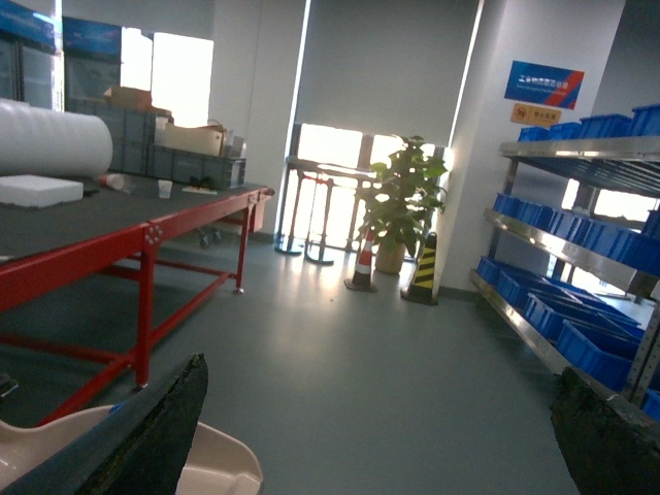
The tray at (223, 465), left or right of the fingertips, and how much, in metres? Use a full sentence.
To line the gripper up with the tray at (223, 465), it needs to move 0.116 metres left.
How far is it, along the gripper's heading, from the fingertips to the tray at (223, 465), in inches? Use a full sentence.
Along the gripper's pointing direction, the tray at (223, 465) lies ahead of the fingertips by 6.0 inches.
